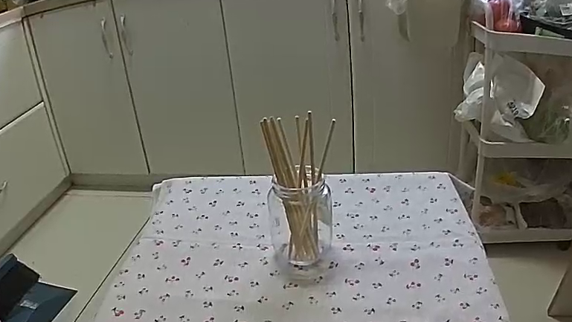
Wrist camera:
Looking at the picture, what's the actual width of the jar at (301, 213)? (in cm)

8.2 cm

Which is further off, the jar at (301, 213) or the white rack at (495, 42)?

the white rack

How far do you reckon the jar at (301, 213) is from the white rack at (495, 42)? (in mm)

713 mm

